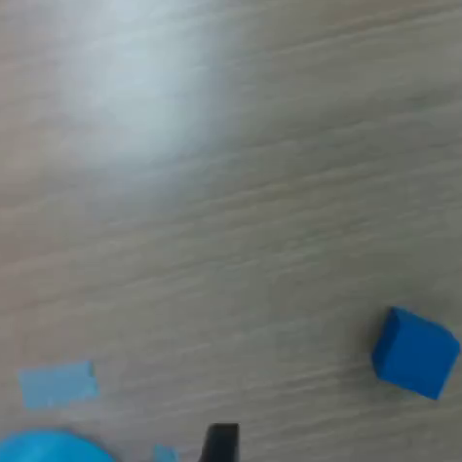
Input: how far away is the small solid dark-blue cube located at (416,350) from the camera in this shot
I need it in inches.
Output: 9.3 inches.
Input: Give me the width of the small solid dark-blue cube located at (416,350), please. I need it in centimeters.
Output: 3.1 centimeters.
